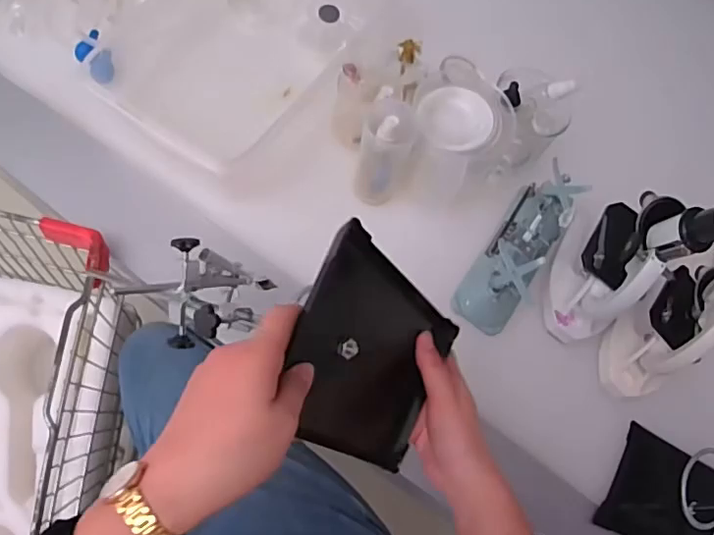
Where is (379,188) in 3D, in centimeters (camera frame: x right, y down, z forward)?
(2.7, -9.3, 71.5)

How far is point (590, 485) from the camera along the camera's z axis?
66.9 centimetres

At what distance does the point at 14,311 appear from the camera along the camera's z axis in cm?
74.0

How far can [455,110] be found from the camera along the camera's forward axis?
25.06 inches

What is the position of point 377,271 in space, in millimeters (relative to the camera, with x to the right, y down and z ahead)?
(14, 3, 409)

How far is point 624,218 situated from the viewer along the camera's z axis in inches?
25.49

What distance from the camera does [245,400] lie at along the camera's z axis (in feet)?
1.005

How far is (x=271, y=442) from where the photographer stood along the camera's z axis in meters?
0.305

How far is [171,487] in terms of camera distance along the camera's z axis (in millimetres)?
281

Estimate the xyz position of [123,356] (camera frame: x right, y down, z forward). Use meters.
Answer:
(-0.302, 0.118, 0.745)

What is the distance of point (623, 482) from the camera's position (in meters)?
0.693

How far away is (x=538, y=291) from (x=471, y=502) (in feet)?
1.154

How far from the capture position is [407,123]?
606mm
